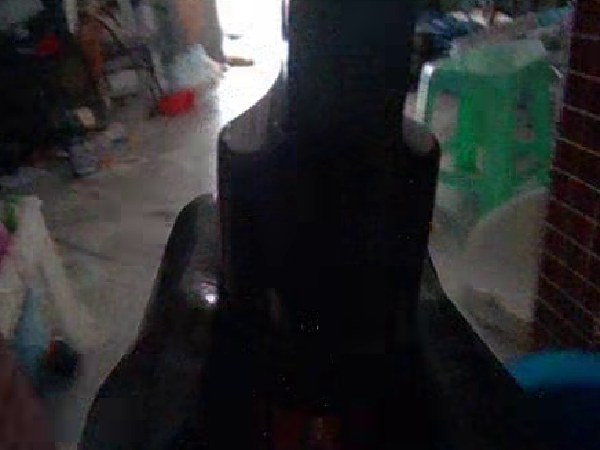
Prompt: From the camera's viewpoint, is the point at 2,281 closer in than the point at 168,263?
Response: no

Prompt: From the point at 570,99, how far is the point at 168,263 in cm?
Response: 87.1 cm or so.

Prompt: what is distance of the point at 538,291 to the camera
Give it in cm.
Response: I'd estimate 99.4 cm.

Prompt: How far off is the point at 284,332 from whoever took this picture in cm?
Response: Looks like 6.5 cm.

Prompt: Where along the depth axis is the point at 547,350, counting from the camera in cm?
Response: Close to 100.7 cm.

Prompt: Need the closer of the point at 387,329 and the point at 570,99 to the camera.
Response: The point at 387,329, by the look of it.

